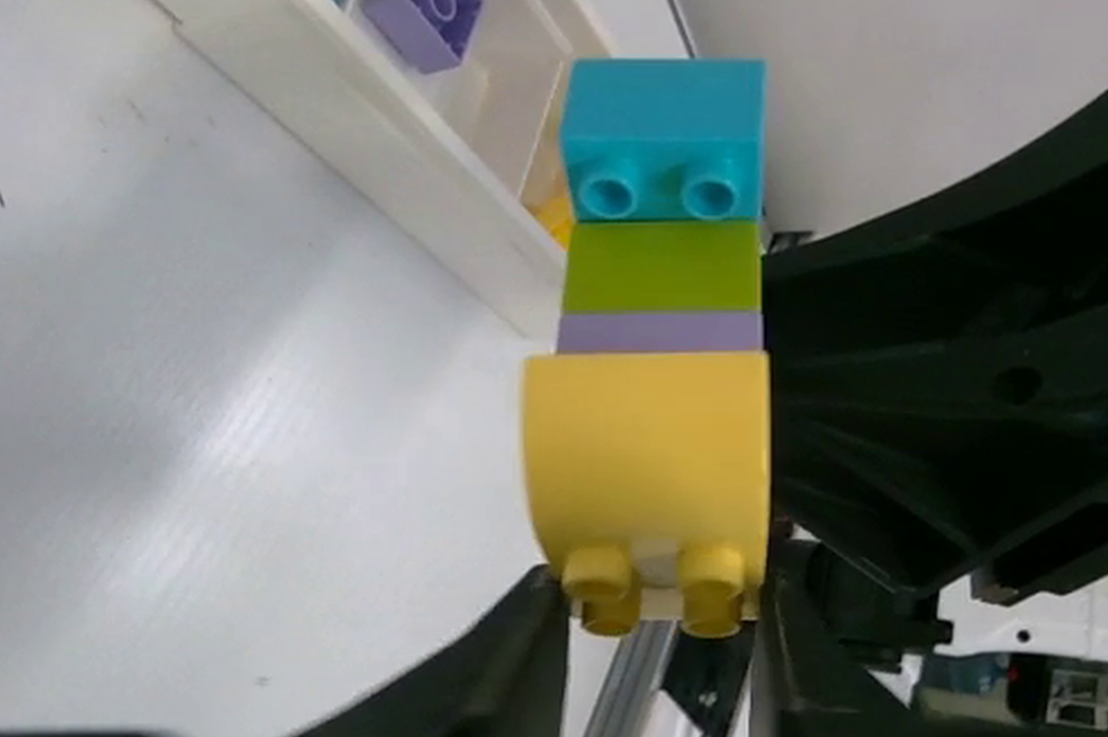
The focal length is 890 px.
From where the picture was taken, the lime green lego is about 0.141 m away.
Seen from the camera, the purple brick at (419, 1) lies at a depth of 0.303 m.
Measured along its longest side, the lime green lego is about 0.030 m.
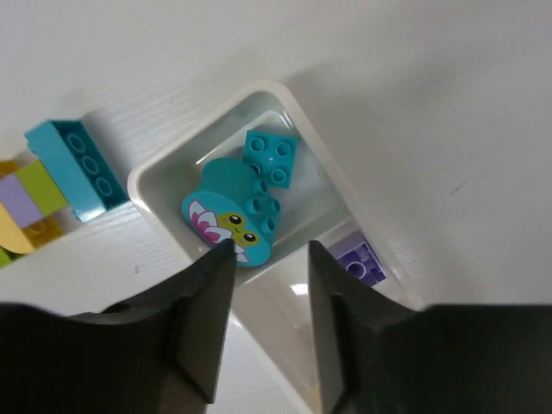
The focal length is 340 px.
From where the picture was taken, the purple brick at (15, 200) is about 0.209 m away.
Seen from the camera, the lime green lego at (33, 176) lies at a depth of 0.205 m.
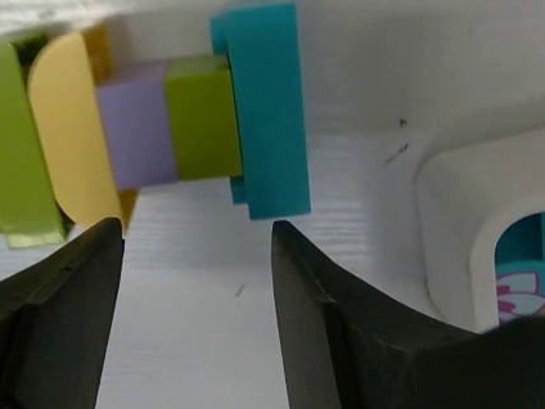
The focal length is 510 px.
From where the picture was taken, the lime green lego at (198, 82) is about 0.140 m away.
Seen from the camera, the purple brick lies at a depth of 0.142 m.
